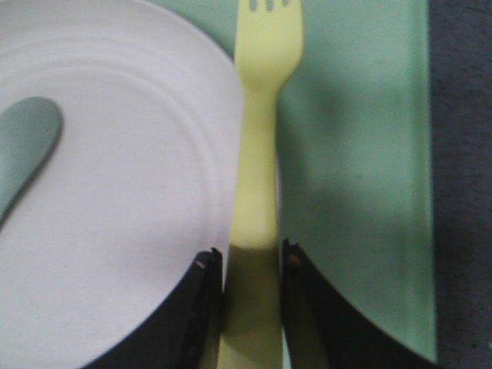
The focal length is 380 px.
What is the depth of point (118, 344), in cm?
6.9
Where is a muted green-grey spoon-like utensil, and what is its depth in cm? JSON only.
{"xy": [29, 122], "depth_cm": 19.5}
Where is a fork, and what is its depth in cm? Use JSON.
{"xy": [270, 32], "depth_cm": 13.6}
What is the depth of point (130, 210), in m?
0.201
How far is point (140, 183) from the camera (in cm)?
20.3
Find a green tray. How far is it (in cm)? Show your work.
Pixel: (354, 131)
Edge pixels: (282, 182), (430, 178)
Apparent size = sqrt((430 - 282)^2 + (182 - 178)^2) = 148 px
True size ≈ 7.5 cm
Distance = focal length * true size / apparent size = 380 * 7.5 / 148 = 19.3 cm
